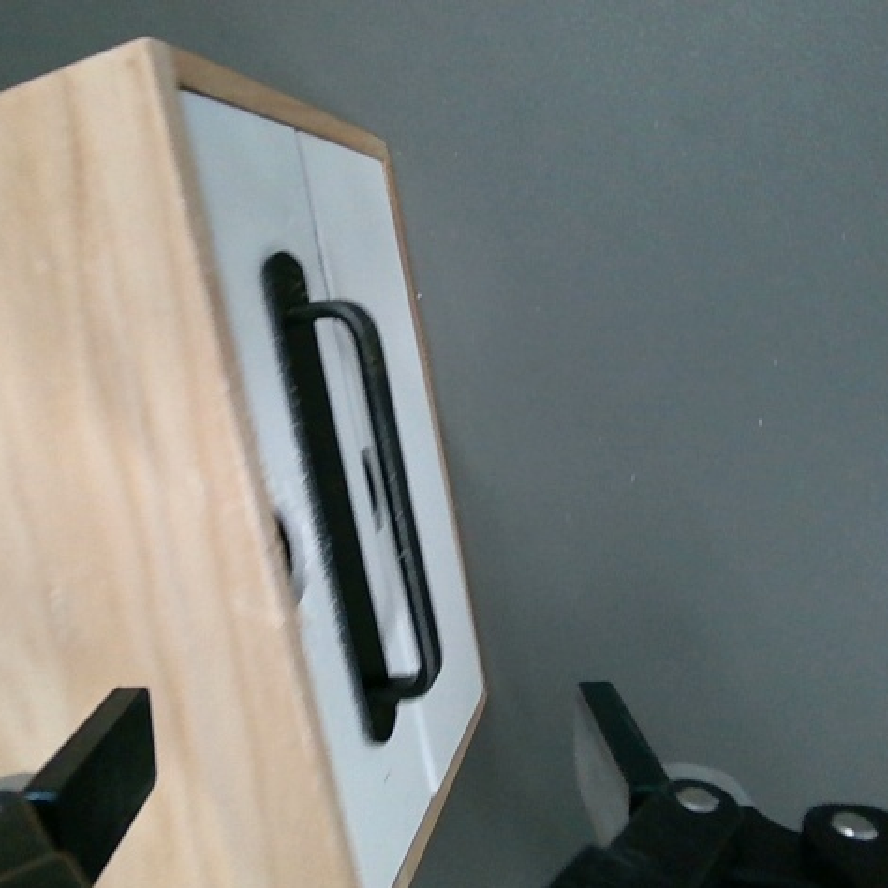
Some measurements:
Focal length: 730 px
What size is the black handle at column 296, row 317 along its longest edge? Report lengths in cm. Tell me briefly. Roughly 16.7 cm at its longest.
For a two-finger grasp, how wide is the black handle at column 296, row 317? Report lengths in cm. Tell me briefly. Just about 3.6 cm.
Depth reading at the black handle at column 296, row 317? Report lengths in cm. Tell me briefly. 27.5 cm, roughly.
